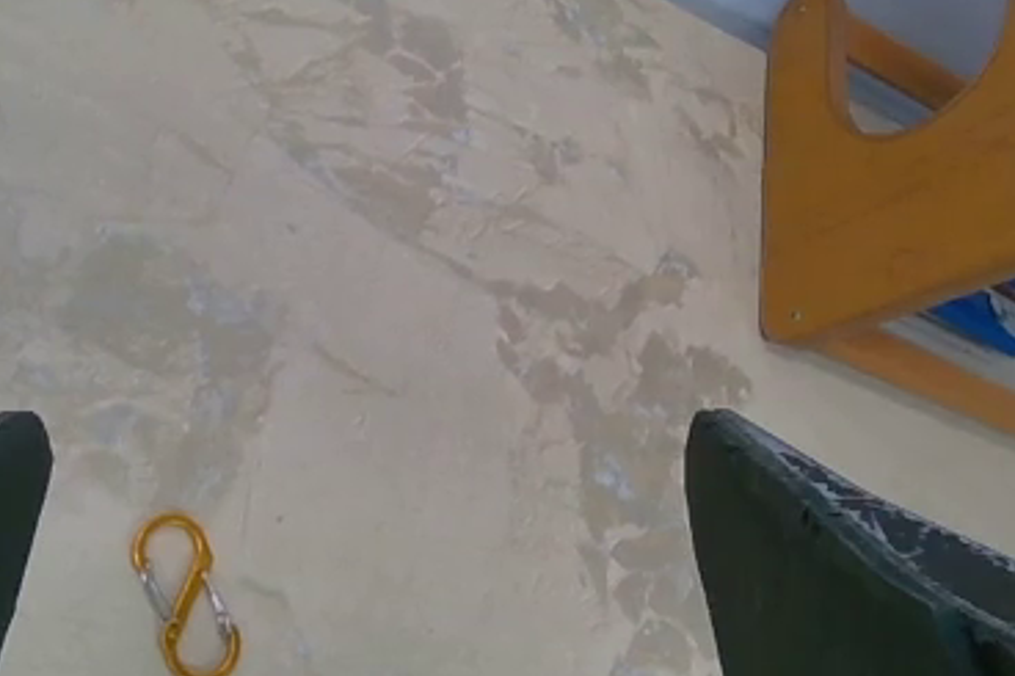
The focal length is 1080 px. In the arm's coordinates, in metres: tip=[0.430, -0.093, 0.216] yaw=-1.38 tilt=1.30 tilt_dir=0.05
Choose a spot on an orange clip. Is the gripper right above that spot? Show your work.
Orange clip: pixel (183, 597)
Where the gripper would land: (76, 599)
Offset right in the picture ≈ 0.031 m
Offset up in the picture ≈ 0.002 m
Picture right, in the arm's axes = (cos(yaw), sin(yaw)) = (cos(-1.38), sin(-1.38)) = (0.190, -0.982)
Picture up, in the arm's axes = (-sin(yaw), cos(yaw)) = (0.982, 0.190)
Move = offset right × picture right + offset up × picture up = 0.031 × (0.190, -0.982) + 0.002 × (0.982, 0.190) = (0.008, -0.030) m
New position = tip + move = (0.430, -0.093) + (0.008, -0.030) = (0.438, -0.123) m
Length of the move = √(0.008² + (-0.030)²) = 0.031 m
Lined up (within 0.02 m)? 0.031 ≥ 0.02, so no
